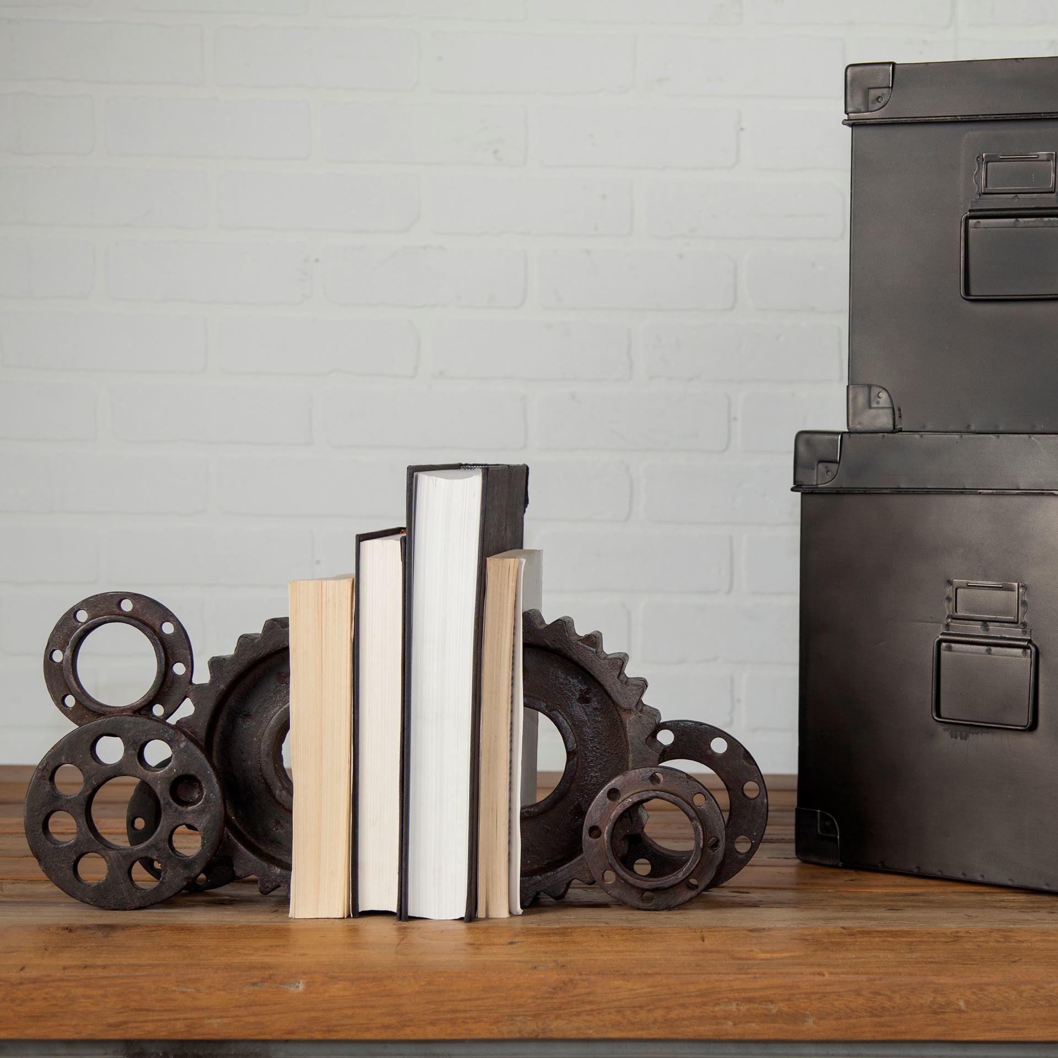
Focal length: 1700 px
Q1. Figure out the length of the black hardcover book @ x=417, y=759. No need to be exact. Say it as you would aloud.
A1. Nine inches

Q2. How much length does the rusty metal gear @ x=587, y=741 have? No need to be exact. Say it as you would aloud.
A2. Six inches

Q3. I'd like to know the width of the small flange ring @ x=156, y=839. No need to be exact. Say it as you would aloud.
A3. Four inches

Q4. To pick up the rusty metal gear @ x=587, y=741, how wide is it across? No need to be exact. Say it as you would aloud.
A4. Three inches

